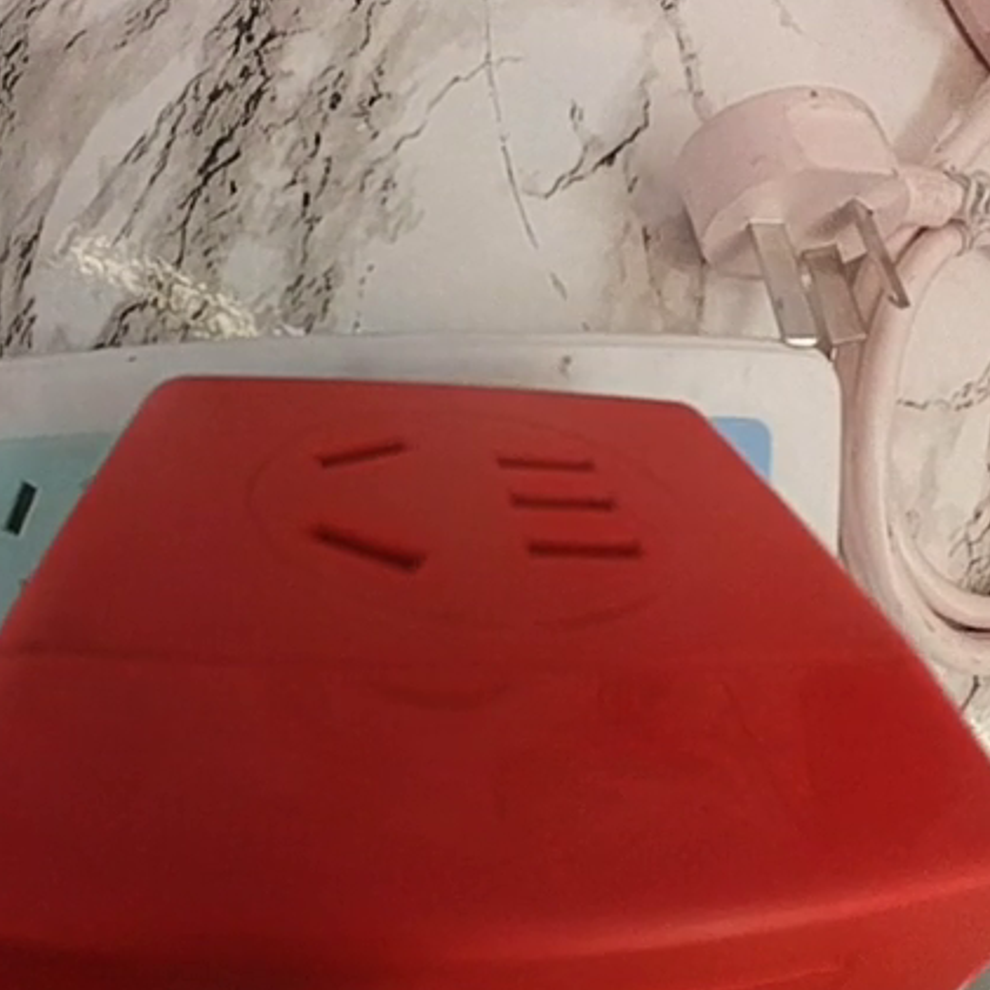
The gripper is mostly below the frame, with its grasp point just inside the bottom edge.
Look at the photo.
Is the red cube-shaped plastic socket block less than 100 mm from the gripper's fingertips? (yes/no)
Yes.
